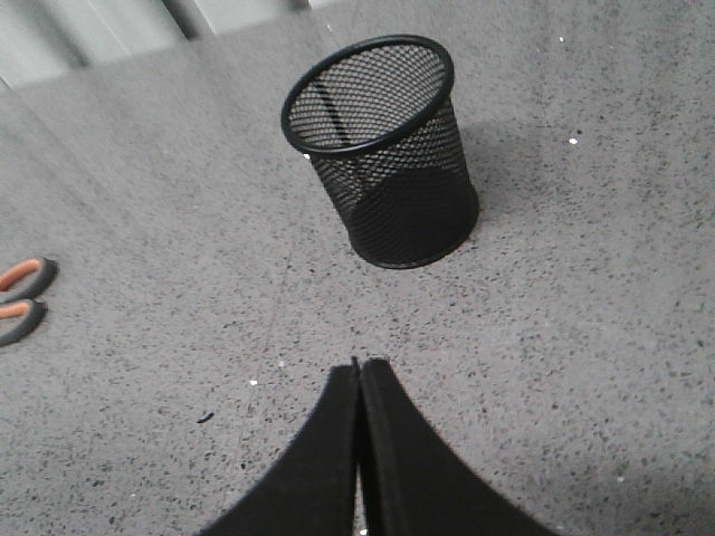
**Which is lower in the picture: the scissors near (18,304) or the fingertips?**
the fingertips

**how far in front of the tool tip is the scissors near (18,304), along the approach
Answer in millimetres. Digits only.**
270

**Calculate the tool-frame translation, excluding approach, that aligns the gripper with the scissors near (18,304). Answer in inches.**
left by 9.7 / down by 4.1

